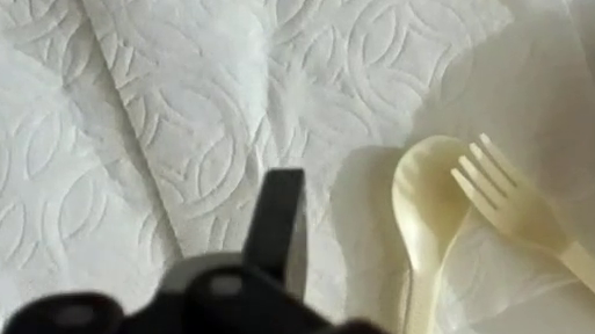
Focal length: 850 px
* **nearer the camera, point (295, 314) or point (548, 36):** point (295, 314)
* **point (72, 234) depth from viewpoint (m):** 0.338
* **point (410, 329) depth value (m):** 0.355
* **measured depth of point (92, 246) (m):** 0.339
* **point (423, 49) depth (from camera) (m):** 0.338
